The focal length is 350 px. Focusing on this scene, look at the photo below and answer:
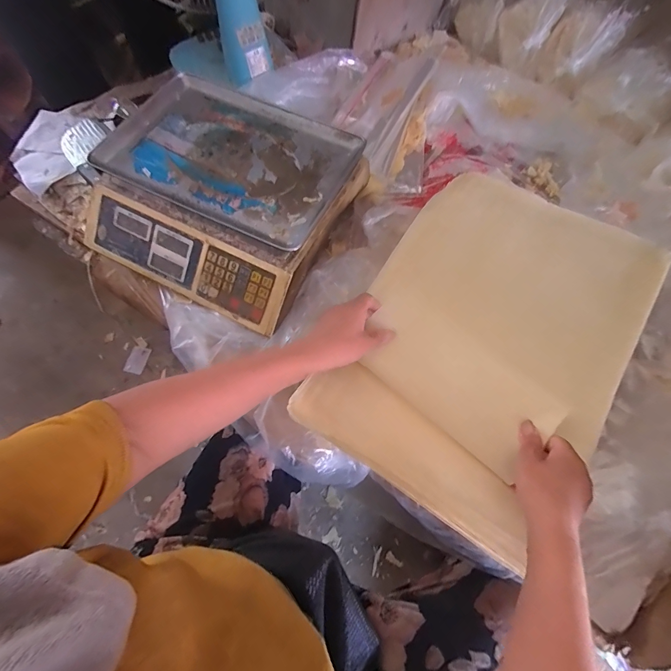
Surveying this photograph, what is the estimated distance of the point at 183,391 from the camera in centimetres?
35.0

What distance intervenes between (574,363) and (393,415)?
0.242 meters

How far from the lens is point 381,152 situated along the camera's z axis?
0.626 metres

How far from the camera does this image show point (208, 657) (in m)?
0.258

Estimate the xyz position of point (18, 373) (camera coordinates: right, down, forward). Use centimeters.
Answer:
(-91.4, 10.9, 101.0)

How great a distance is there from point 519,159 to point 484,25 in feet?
1.018

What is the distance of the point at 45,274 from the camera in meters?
1.063

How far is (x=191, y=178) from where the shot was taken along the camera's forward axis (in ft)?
1.611

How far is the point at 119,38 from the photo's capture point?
110.0 centimetres

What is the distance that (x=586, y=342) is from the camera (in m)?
0.457

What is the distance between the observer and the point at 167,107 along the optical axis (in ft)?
1.829

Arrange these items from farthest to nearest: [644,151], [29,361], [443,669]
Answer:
[29,361], [644,151], [443,669]

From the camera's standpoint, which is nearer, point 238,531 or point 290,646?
point 290,646

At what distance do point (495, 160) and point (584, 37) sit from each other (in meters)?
0.255

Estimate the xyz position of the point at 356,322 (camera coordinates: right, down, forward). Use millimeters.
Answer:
(24, -15, 412)

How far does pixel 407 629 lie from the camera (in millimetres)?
421

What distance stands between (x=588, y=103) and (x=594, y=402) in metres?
0.591

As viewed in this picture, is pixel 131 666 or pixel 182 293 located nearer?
pixel 131 666

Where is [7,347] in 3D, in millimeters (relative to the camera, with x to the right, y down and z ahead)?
(-939, 35, 1003)

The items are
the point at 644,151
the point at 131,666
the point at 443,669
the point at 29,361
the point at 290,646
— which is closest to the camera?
the point at 131,666

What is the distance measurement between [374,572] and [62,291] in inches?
43.68

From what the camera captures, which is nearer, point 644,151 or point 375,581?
point 375,581

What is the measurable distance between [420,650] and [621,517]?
0.271m
